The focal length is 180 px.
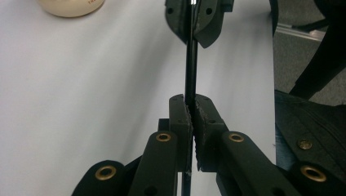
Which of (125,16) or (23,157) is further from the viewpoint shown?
(125,16)

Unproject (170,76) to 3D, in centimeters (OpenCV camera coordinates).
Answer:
(-0.3, -2.8, 22.5)

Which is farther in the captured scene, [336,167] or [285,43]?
[285,43]

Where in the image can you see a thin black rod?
[189,69]

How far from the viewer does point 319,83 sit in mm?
398

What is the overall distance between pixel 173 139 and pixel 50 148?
0.168m

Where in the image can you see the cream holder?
(71, 6)

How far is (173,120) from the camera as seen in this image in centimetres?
8.3

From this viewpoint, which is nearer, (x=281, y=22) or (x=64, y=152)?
(x=64, y=152)

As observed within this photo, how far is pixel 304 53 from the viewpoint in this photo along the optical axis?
1.027m

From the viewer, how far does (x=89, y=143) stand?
18.2 cm

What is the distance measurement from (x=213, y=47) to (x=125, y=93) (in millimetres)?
137

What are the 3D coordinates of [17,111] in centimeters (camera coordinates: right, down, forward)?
(-17.3, 1.5, 19.5)

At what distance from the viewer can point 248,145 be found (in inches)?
2.68

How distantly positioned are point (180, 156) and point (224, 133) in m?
0.023

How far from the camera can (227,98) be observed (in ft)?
0.700

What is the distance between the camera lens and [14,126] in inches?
7.36

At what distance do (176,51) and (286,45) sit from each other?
3.533 feet

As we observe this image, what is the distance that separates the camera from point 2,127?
0.610ft
